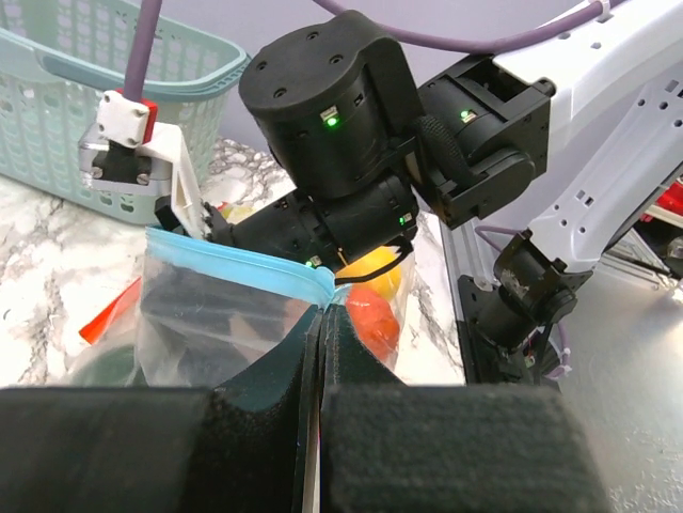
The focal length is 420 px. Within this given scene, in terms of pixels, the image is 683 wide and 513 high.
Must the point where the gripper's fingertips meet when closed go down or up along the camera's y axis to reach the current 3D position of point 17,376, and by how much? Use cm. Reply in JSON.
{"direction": "down", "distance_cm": 6.5}

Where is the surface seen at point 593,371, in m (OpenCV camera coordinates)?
(0.328, 0.144, 0.547)

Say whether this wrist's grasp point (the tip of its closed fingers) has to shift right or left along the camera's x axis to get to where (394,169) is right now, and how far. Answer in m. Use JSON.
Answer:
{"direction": "right", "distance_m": 0.033}

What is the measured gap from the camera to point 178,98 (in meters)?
0.35

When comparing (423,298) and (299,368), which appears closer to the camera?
(299,368)

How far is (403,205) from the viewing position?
230 mm

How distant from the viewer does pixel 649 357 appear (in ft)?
2.03

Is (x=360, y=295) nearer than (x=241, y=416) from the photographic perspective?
No

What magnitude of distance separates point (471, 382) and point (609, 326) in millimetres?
334

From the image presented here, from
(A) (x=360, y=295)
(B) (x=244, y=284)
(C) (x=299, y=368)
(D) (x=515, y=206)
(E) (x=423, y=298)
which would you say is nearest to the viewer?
(C) (x=299, y=368)

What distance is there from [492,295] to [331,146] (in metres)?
0.38

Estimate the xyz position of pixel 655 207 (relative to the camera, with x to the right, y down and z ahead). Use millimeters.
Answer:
(895, -156, 1193)

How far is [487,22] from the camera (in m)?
0.57

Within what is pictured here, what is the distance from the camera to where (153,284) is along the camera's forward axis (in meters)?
0.18

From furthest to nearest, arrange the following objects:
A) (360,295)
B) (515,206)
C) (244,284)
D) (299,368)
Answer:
(515,206), (360,295), (244,284), (299,368)

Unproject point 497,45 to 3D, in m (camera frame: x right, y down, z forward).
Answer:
(0.089, -0.126, 0.241)

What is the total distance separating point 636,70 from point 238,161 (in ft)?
1.67

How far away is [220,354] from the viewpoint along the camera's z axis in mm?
185

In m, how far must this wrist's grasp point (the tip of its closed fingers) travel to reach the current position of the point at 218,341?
0.06

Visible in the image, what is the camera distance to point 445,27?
1.892ft

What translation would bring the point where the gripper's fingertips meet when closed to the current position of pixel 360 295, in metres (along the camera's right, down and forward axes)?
(0.021, 0.013, 0.250)

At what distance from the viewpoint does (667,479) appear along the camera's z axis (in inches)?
17.76

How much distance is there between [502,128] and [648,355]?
59.3cm

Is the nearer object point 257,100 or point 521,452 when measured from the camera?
point 521,452

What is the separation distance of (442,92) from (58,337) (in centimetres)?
34.2

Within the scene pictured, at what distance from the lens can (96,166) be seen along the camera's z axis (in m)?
0.19

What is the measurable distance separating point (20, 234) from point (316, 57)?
0.37 m
